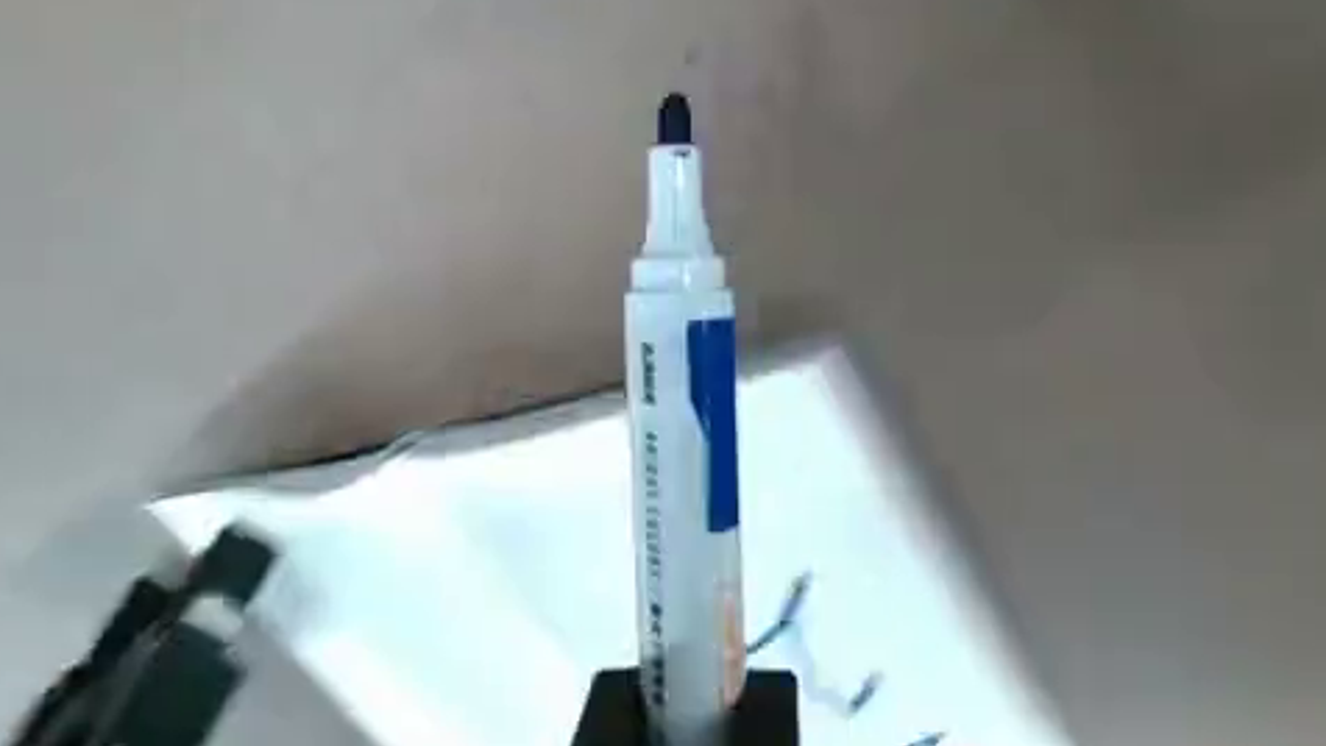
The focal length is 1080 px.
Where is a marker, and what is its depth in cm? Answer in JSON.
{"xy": [681, 302], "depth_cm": 12.9}
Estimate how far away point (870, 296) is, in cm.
23.2
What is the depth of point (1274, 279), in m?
0.20
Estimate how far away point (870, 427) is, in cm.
24.8
